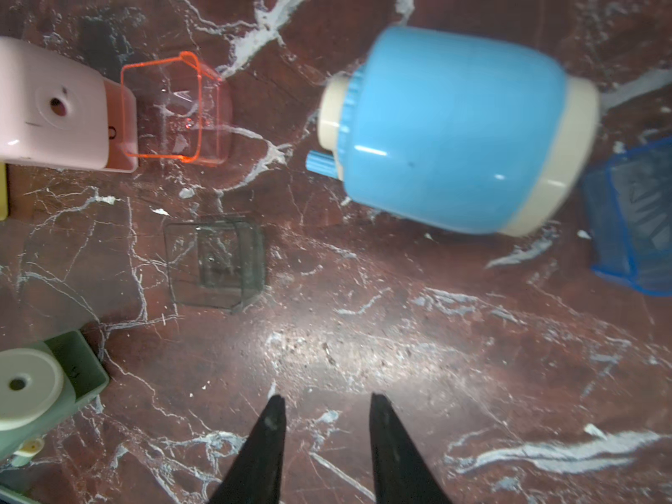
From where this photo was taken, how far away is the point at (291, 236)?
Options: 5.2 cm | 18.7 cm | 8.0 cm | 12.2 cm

18.7 cm

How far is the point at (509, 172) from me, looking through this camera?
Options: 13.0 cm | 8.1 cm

8.1 cm

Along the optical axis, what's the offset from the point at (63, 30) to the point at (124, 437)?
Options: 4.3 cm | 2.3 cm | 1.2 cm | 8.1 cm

4.3 cm

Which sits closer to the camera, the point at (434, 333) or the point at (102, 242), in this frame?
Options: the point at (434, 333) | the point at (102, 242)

the point at (434, 333)

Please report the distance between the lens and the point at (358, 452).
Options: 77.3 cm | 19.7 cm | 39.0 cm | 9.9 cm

19.7 cm

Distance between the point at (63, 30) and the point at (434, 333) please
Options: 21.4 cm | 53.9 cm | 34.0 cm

34.0 cm

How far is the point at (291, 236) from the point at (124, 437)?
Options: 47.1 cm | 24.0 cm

24.0 cm

